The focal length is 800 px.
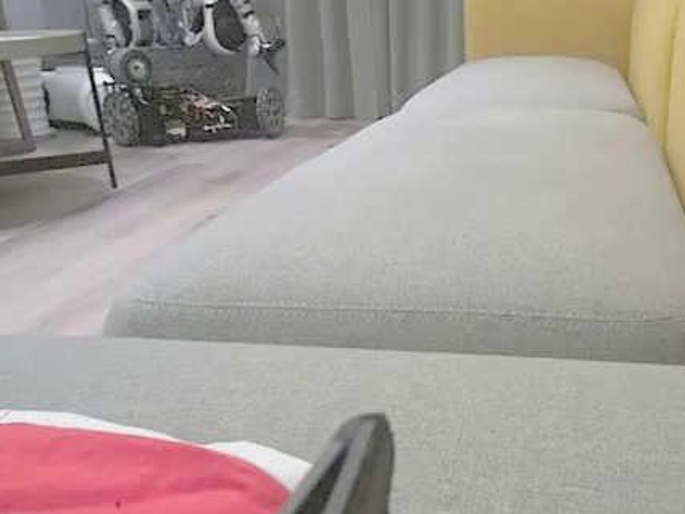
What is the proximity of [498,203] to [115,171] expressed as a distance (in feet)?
7.68

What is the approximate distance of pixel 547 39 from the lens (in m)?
2.83

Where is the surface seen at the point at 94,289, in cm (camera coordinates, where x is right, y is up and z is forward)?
(-50.0, -7.6, 183.1)

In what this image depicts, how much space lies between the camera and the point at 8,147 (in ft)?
11.33

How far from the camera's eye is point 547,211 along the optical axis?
0.82m

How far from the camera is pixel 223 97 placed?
356.4 centimetres

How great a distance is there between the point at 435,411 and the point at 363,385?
55 mm

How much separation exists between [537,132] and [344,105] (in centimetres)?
278.3

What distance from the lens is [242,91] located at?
3586 millimetres

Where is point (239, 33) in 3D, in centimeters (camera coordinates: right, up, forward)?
(-38.6, 89.1, 357.1)

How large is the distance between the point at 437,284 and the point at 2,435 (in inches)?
16.35

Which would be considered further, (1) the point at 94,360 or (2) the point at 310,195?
(2) the point at 310,195

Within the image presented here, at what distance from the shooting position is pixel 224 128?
3.54 m

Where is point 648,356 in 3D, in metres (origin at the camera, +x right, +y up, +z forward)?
(0.249, -0.079, 0.619)

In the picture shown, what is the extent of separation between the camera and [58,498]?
11.28 inches

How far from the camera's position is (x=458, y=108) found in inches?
58.84

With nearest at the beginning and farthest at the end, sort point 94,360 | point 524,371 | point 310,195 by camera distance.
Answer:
point 524,371
point 94,360
point 310,195

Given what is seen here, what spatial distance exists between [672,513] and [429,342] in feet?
1.24

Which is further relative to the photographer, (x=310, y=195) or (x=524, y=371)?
(x=310, y=195)

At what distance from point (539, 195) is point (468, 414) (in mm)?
521

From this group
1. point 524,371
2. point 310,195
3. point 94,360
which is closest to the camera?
point 524,371

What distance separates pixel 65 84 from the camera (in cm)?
376.2
